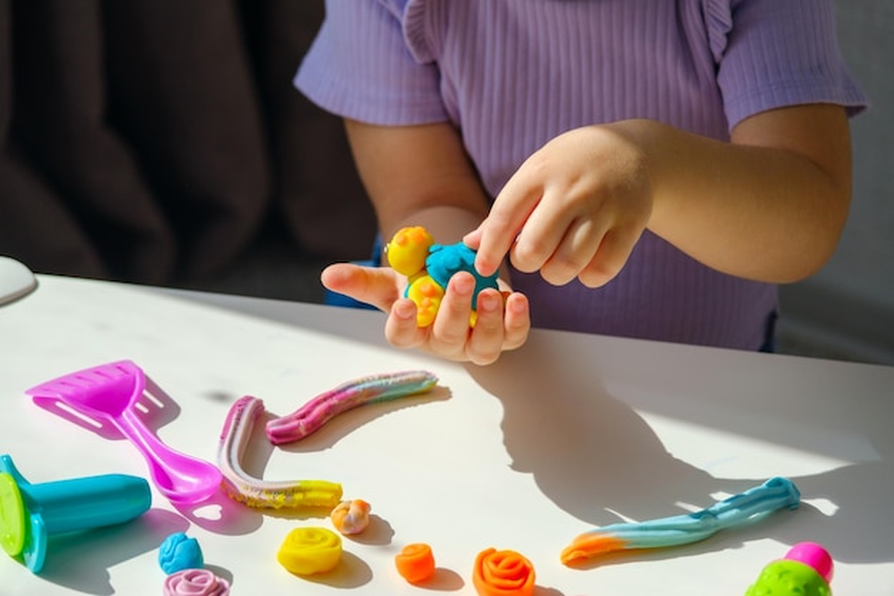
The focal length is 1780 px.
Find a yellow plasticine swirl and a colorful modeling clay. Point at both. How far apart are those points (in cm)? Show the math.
Yellow plasticine swirl: pixel (310, 550), depth ≈ 81.1 cm
Colorful modeling clay: pixel (684, 523), depth ≈ 84.4 cm
Offset in the image plane ≈ 17.5 cm
Depth offset = 84.4 - 81.1 = 3.3 cm
Total distance = √(offset in the image plane² + depth offset²) = √(17.5² + 3.3²) = 17.8 cm
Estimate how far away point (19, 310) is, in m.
1.05
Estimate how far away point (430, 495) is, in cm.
87.3
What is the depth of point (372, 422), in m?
0.94
